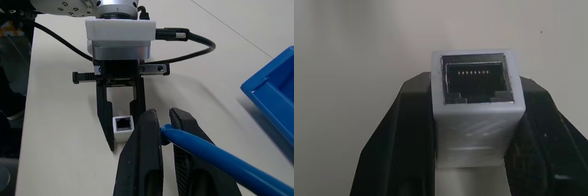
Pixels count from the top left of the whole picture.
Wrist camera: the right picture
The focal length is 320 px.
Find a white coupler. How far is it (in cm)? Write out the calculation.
Position in the image: (473, 110)
Edges: (432, 110), (525, 105)
Apparent size = sqrt((525 - 432)**2 + (110 - 105)**2) = 93 px
Physical size ~ 2.1 cm
Distance from the camera = focal length * physical size / apparent size = 320 * 2.1 / 93 = 7.2 cm
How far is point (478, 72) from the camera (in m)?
0.078
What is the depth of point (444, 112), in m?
0.070
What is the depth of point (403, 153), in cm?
6.3
